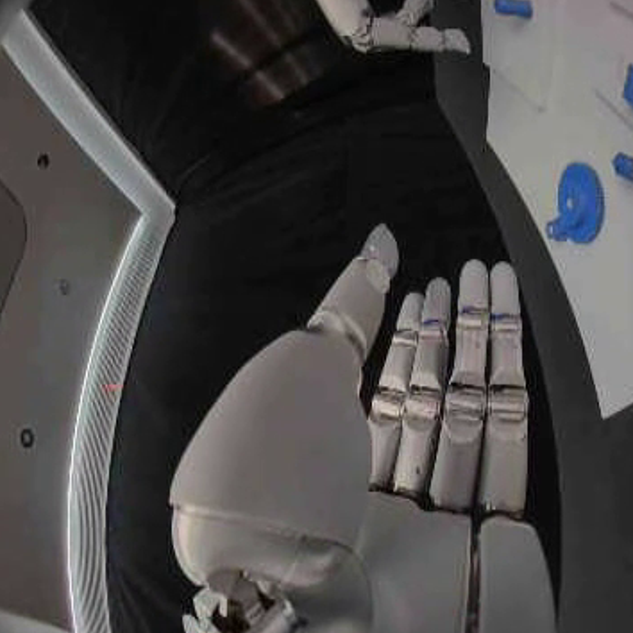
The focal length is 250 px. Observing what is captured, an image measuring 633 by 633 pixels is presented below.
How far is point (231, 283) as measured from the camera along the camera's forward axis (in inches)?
39.74

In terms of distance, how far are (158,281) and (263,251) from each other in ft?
2.495

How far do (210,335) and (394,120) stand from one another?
3.832ft

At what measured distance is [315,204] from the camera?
3.283ft

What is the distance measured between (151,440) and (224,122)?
1379mm

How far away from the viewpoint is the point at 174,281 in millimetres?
1204

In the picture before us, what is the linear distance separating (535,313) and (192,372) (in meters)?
1.068

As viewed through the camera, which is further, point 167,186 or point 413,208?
point 167,186

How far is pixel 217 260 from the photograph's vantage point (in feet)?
3.651

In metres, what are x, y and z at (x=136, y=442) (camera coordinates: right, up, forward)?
(-0.866, -0.448, 0.923)

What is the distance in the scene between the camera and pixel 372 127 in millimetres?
1076

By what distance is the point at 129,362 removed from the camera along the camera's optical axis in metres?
1.122

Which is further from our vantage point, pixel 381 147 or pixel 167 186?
pixel 167 186

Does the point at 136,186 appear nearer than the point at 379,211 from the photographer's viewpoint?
No

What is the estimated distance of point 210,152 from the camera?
137.6cm

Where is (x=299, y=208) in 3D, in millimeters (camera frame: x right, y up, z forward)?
(-77, 375, 1029)

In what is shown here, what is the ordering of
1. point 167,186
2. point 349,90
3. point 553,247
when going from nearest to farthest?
point 553,247 → point 349,90 → point 167,186

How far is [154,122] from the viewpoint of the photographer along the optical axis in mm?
1200

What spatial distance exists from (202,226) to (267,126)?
0.574 meters

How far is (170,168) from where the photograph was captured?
1.462 meters

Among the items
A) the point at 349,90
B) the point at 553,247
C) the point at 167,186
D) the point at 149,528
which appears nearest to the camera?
the point at 553,247

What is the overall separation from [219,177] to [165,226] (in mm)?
446

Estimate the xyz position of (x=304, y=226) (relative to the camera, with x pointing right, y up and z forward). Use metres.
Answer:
(-0.050, 0.294, 0.974)
